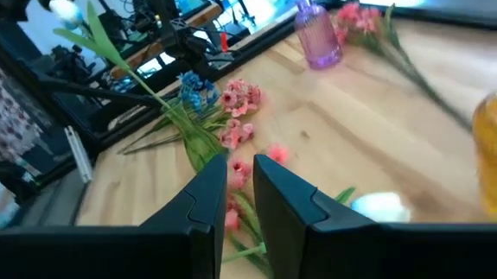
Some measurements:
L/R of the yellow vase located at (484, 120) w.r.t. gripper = right
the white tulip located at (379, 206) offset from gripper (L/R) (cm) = 12.5 right
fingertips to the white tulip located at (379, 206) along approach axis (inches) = 4.4
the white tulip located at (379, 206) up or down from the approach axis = down
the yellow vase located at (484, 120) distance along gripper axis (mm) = 88
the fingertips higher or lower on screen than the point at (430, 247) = higher
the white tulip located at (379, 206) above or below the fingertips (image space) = below
